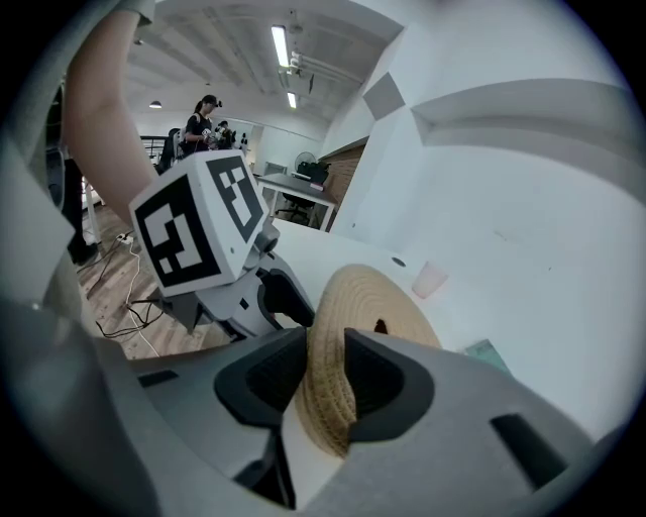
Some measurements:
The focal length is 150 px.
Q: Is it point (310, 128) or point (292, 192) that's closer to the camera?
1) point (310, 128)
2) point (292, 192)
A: 2)
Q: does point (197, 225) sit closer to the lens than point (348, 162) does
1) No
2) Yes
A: 2)
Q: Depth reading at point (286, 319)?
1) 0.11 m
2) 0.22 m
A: 2)
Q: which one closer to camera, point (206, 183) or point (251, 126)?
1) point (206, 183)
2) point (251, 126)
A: 1)
